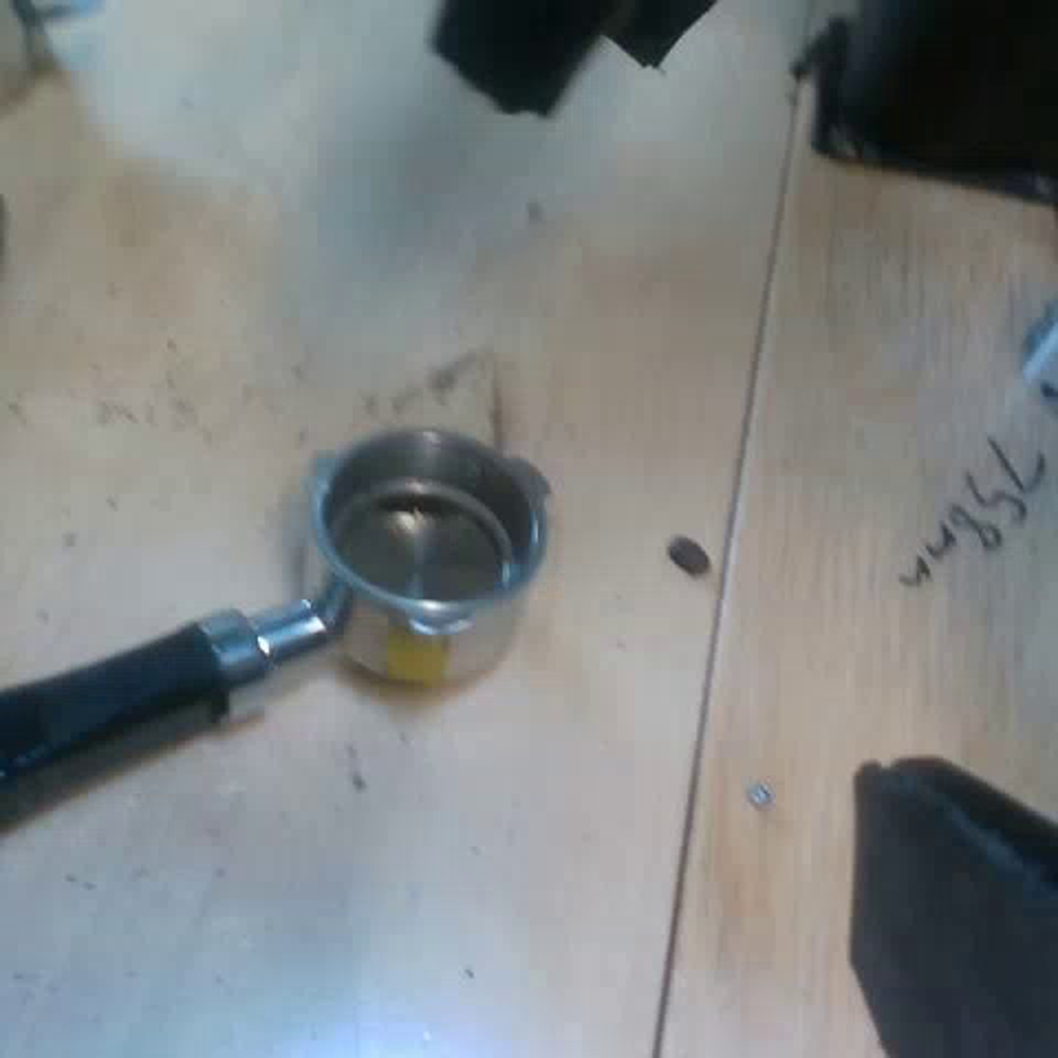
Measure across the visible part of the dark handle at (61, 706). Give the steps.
Actual size: about 1.9 cm
Endpoints: (52, 677), (76, 753)
Apparent size = sqrt((76 - 52)^2 + (753 - 677)^2) = 80 px
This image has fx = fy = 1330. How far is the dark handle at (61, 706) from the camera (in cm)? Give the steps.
Depth = focal length * actual size / apparent size = 1330 * 1.9 / 80 = 31.6 cm
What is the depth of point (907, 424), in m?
0.398
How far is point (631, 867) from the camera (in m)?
0.320
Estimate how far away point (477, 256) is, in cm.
42.7
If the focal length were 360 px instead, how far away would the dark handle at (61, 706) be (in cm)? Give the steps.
Depth = focal length * actual size / apparent size = 360 * 1.9 / 80 = 8.6 cm
